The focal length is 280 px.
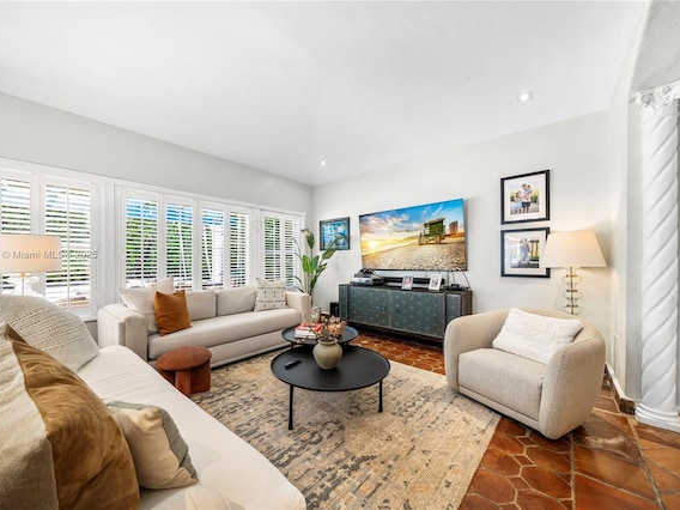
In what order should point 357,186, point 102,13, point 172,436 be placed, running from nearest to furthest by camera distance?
point 172,436 < point 102,13 < point 357,186

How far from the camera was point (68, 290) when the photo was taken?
9.61 feet

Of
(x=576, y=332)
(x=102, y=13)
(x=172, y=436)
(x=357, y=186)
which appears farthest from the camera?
(x=357, y=186)

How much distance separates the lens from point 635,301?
233 centimetres

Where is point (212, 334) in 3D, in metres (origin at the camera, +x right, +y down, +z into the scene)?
(-1.39, 0.85, 3.00)

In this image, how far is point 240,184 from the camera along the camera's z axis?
4.58 metres

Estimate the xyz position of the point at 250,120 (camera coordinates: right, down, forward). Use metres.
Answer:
(-1.02, -1.52, 3.16)

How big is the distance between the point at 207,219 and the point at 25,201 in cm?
190

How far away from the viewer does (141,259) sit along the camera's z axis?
349 centimetres

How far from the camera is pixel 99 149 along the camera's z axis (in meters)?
3.12

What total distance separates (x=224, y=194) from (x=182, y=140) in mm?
939

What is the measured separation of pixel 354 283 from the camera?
15.7ft

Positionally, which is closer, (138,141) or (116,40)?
(116,40)

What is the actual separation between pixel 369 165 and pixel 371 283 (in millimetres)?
1953

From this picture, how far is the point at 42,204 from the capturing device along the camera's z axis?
2788 mm

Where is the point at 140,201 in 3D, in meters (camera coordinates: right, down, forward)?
(-2.56, -0.68, 3.51)

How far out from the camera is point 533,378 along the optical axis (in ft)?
6.43

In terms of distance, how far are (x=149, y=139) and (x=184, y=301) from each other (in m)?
2.15

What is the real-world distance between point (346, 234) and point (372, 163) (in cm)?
134

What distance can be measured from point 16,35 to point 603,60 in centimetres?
441

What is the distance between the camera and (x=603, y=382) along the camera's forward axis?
2879 millimetres

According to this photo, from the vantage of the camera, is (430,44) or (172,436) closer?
(172,436)

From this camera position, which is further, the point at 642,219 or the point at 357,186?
the point at 357,186
